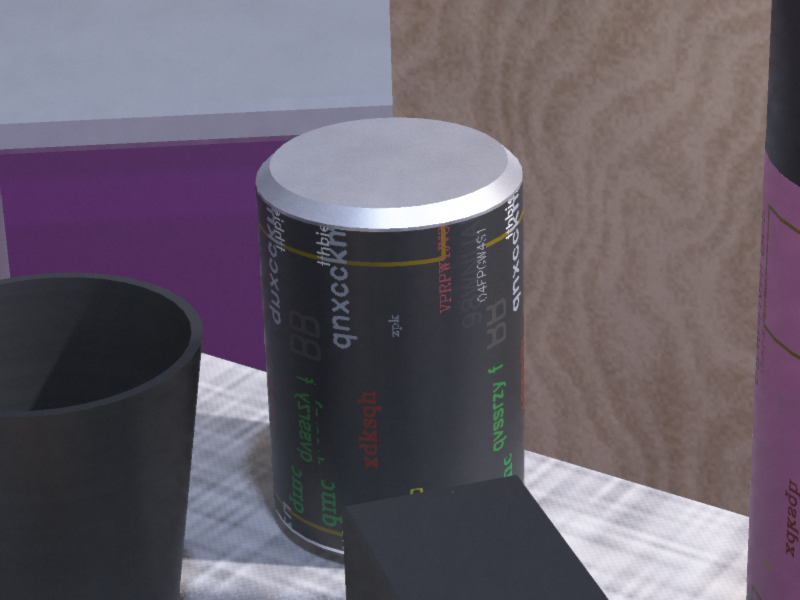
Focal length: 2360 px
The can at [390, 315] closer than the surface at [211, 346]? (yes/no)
yes
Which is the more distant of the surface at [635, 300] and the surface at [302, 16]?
the surface at [302, 16]
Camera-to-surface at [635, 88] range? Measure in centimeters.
85.5 cm
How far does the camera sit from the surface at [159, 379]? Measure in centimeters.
58.9 cm
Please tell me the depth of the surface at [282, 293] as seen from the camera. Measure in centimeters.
64.4 cm
